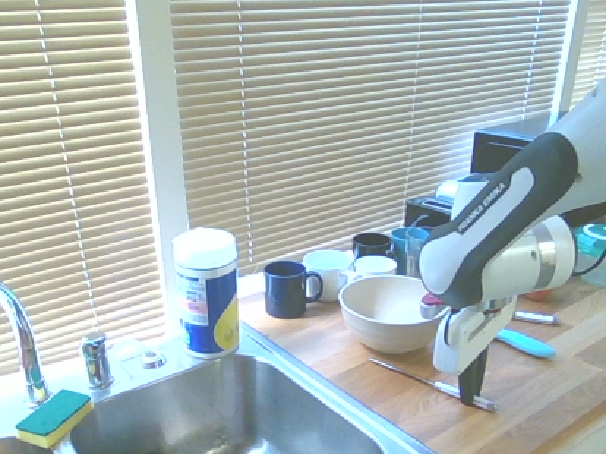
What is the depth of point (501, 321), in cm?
84.7
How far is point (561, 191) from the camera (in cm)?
50.8
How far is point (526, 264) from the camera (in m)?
0.641
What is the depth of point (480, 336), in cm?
79.9
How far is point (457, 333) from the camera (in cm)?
74.7
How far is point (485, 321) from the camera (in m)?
0.807
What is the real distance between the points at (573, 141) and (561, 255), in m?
0.192
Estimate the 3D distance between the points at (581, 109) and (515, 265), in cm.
19.4
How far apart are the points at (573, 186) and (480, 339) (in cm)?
34.6
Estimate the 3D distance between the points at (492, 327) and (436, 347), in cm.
11.8
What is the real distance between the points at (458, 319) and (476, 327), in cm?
4.5
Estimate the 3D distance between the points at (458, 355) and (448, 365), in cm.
2.0
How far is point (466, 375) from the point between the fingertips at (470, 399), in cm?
5.6
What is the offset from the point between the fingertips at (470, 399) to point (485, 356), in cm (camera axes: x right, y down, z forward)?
1.1, -6.8, -2.4
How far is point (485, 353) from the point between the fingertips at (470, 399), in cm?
7.8
